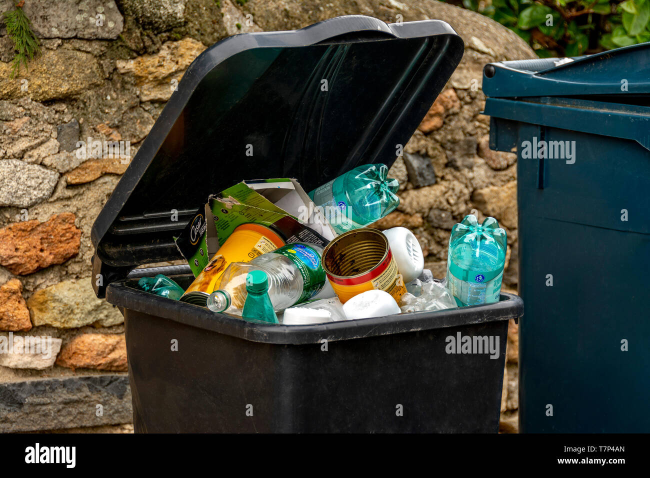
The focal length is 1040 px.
Query: Find the distance between the green-tinted plastic bottle near (476, 261) and the clear plastic water bottle near (281, 275). Roughly is fine.
Result: The Euclidean distance from the green-tinted plastic bottle near (476, 261) to the clear plastic water bottle near (281, 275) measures 0.3 m.
Query: For the log: distance between point (171, 332) and the open black bin lid near (271, 119)? Roughly is fine.
Result: The segment joining point (171, 332) and the open black bin lid near (271, 119) has a length of 0.4 m.
Query: camera to the clear plastic water bottle near (281, 275) distance pls
Roughly is fine.
Result: The image puts the clear plastic water bottle near (281, 275) at a depth of 1.6 m.
Query: Please give distance of point (549, 194) from point (14, 48). Roughly is fine.
Result: The real-world distance between point (549, 194) and point (14, 48) is approximately 1.1 m.
Query: Tell me if the green-tinted plastic bottle near (476, 261) is beyond 3 m from the camera.
Result: no
Query: Which is further off, point (64, 335) or the open black bin lid near (271, 119)?
Result: In terms of distance to the camera, between point (64, 335) and the open black bin lid near (271, 119) the larger belongs to point (64, 335).
